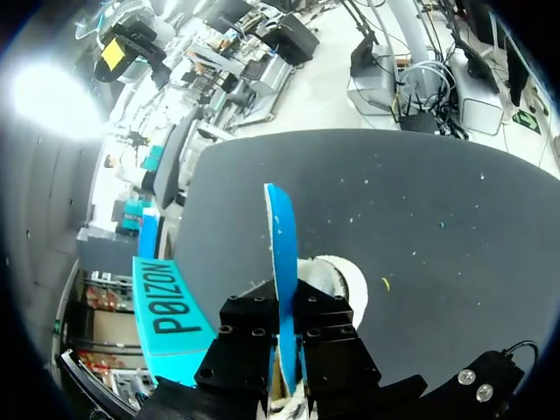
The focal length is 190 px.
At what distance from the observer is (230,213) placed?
0.336m

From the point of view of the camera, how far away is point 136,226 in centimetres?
137.9

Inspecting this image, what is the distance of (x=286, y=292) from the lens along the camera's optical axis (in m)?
0.091

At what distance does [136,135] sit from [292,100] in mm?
1332

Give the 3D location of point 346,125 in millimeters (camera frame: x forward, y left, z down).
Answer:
(1014, -383, -559)

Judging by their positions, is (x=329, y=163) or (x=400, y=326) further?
(x=329, y=163)

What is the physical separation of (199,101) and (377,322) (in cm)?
345.7

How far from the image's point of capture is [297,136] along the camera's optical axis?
0.259 metres

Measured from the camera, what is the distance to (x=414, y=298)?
12.1cm

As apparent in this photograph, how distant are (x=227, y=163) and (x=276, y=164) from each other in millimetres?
176

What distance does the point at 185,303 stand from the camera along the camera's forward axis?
1.199ft

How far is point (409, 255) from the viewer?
0.134m

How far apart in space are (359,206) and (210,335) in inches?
14.18

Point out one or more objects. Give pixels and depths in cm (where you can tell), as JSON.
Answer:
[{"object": "table", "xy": [437, 219], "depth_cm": 12.2}, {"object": "shoe", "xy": [342, 277]}, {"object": "blue insole", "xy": [280, 255], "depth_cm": 9.2}]

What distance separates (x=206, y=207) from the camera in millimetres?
423

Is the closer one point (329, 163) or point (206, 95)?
point (329, 163)

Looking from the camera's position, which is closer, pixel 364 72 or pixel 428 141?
pixel 428 141

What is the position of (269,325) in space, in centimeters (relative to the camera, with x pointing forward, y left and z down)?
(7.3, 0.7, 5.0)
